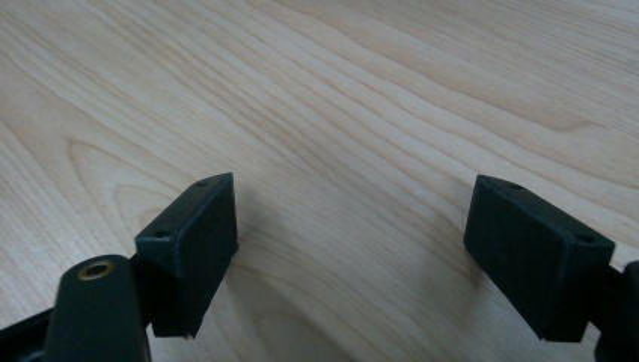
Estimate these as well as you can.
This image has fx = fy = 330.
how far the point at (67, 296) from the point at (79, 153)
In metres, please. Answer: 0.089
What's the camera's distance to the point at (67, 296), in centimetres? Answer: 5.2
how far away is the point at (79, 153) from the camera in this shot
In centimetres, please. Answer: 12.1
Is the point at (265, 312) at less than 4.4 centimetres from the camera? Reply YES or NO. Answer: NO.
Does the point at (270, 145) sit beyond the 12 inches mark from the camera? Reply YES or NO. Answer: NO.
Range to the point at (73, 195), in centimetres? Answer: 11.3
